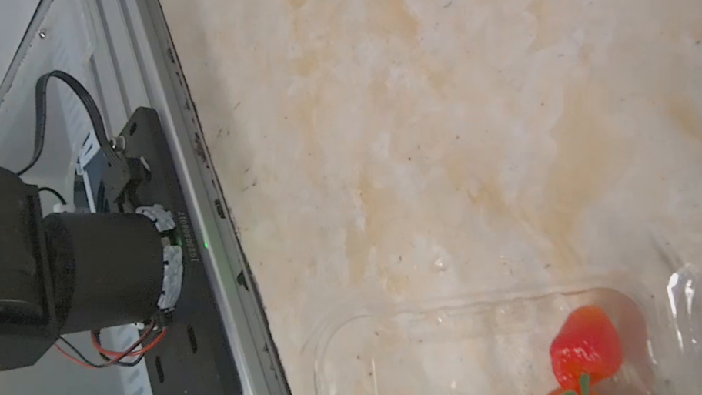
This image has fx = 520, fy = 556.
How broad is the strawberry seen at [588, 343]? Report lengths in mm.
21
